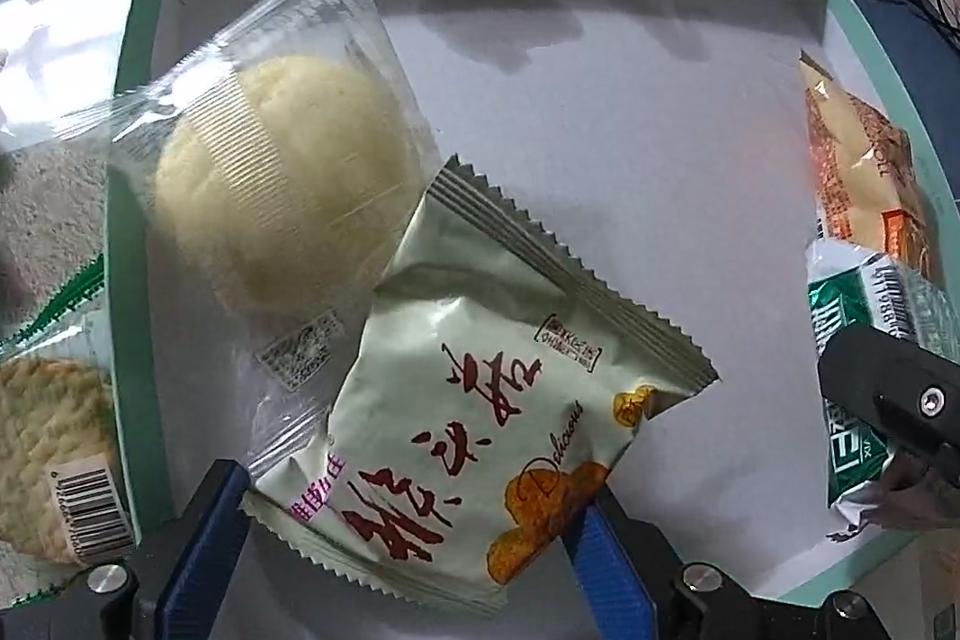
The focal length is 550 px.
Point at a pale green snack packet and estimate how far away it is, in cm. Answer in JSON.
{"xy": [499, 384], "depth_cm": 9.5}
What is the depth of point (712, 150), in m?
0.157
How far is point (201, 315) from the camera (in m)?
0.134
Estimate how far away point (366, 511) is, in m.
0.100
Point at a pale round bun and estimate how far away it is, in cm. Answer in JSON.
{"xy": [290, 193], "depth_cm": 9.8}
